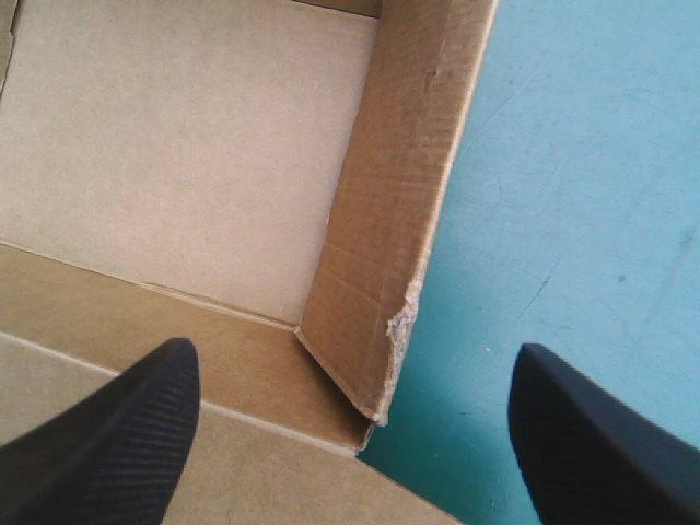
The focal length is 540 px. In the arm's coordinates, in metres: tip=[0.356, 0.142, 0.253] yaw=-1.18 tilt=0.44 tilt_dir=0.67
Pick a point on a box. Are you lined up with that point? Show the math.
Box: at (224, 170)
Where the gripper would land: (376, 339)
Error right in the image ≈ -0.091 m
Error up in the image ≈ 0.078 m
Image right, in the arm's axes = (cos(yaw), sin(yaw)) = (cos(-1.18), sin(-1.18)) = (0.381, -0.925)
Image up, in the arm's axes = (-sin(yaw), cos(yaw)) = (0.925, 0.381)
Move = error right × image right + error up × image up = -0.091 × (0.381, -0.925) + 0.078 × (0.925, 0.381) = (0.037, 0.114) m
New position = tip + move = (0.356, 0.142) + (0.037, 0.114) = (0.393, 0.256) m
Length of the move = √(0.037² + 0.114²) = 0.120 m
Lined up (within 0.02 m)? 0.120 ≥ 0.02, so no
